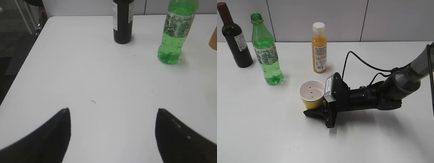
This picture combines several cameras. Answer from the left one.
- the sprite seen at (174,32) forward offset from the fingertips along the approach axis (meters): 0.290
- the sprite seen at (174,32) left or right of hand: right
